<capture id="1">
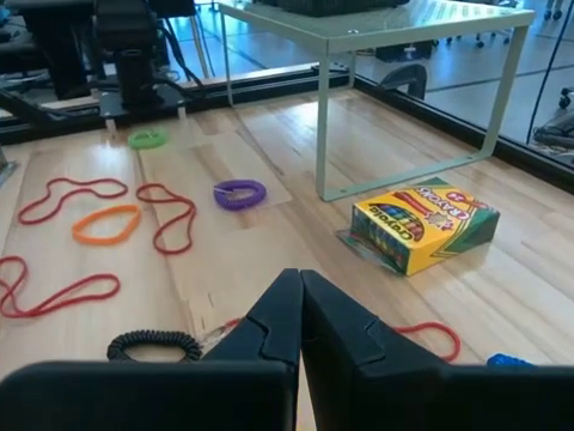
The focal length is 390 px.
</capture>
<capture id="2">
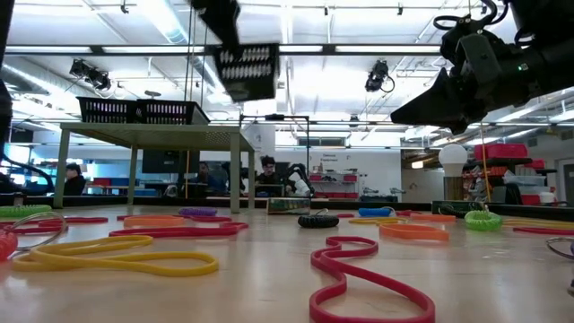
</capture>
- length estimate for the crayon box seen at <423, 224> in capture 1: 116 millimetres
